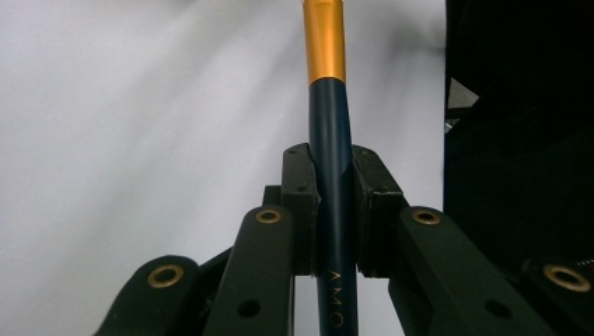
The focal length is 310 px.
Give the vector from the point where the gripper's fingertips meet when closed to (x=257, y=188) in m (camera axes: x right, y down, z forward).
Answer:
(-0.035, 0.011, 0.080)

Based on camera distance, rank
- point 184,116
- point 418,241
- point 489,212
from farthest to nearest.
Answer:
point 489,212, point 184,116, point 418,241

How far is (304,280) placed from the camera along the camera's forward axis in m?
0.177

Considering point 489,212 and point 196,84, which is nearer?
point 196,84

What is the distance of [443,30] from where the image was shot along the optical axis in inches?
15.35

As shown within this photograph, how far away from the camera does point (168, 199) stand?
0.168m

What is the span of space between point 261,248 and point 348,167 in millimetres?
39

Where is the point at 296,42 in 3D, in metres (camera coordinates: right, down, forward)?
(-0.001, -0.112, 0.271)

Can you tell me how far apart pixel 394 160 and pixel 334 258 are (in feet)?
0.597

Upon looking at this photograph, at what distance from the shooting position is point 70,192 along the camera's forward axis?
0.152m

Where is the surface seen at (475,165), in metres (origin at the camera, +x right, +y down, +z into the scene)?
(0.157, -0.002, 0.266)

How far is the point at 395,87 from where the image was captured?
296 mm

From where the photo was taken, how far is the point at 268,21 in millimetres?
269

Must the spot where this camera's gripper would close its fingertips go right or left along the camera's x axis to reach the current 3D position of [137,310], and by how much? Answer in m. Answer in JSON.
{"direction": "left", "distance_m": 0.036}

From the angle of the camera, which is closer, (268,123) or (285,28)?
(268,123)

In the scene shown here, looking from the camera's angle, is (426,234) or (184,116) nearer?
(426,234)

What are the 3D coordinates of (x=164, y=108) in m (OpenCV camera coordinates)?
(-0.084, -0.038, 0.193)

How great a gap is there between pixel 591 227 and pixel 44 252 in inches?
13.14

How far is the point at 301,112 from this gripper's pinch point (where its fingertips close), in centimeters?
13.2

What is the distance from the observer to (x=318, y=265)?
86mm

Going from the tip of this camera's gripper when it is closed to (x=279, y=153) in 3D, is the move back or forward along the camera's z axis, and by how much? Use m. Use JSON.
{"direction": "forward", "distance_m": 0.099}

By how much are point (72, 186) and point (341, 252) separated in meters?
0.145

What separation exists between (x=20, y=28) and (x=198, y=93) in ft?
0.349

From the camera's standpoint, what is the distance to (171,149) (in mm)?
183

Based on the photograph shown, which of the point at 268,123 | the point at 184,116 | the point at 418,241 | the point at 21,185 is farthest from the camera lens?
the point at 268,123

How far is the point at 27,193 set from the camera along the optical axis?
0.145m
